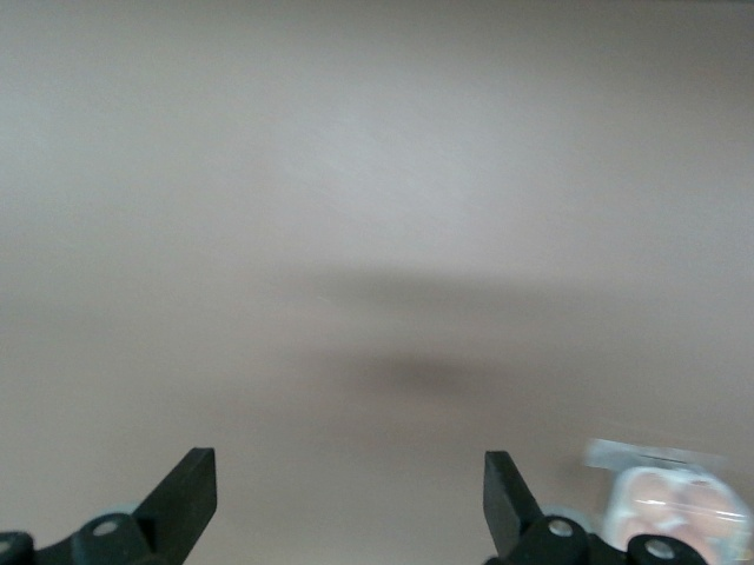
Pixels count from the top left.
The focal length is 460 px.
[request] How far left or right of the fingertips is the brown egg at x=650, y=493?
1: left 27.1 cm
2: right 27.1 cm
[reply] 2
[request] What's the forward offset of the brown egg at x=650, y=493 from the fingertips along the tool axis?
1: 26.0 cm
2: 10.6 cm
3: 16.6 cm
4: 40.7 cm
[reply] 1
